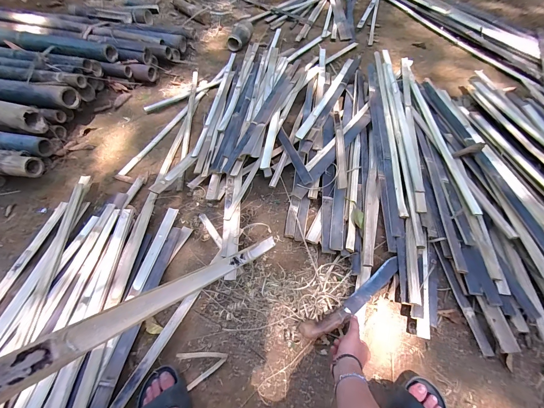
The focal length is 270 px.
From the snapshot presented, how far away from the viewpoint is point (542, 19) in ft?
5.387

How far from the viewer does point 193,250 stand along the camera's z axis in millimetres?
813

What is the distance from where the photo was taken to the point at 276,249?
798 millimetres

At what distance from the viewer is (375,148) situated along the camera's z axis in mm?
952

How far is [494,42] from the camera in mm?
1490

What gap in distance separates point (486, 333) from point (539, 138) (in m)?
0.611

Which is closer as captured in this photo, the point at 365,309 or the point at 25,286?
the point at 365,309

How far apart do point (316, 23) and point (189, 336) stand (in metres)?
1.910

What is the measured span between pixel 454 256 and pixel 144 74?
1522mm

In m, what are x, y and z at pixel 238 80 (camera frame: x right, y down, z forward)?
(-0.166, -0.609, 1.314)

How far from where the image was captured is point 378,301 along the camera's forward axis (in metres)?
0.702

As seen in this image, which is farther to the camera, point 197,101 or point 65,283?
point 197,101

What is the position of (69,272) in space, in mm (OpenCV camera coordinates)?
(-591, 198, 775)

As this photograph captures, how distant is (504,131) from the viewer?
0.905m

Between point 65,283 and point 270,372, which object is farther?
point 65,283

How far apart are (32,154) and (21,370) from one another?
1.084 meters

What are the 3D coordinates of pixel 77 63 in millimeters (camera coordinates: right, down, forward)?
(-850, -614, 1166)

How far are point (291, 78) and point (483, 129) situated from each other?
822mm

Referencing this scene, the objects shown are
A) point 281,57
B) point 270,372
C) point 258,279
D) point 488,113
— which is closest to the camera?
point 270,372

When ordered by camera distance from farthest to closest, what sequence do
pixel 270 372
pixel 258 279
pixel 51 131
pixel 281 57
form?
pixel 281 57
pixel 51 131
pixel 258 279
pixel 270 372

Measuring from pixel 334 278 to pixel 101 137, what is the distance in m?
1.148

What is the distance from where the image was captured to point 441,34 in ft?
5.302

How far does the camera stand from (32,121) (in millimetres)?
1045
